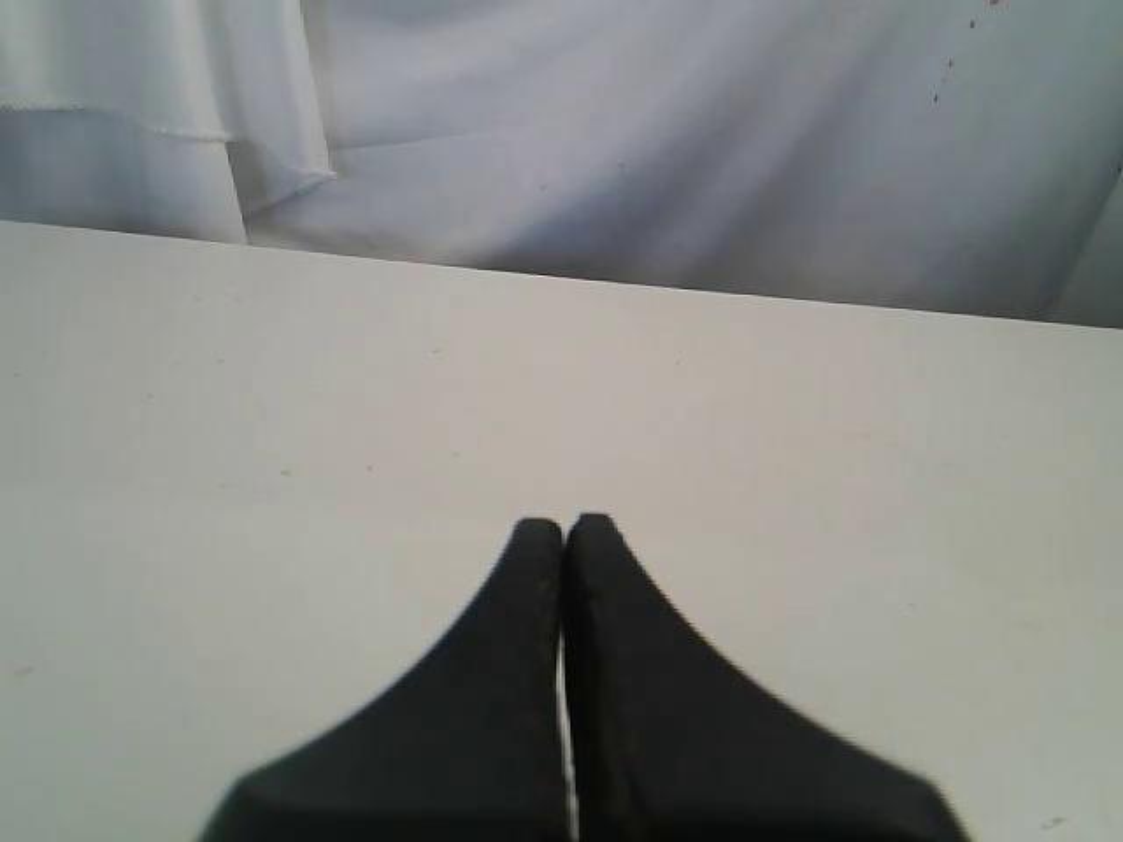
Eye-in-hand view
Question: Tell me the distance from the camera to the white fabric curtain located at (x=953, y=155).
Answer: about 812 mm

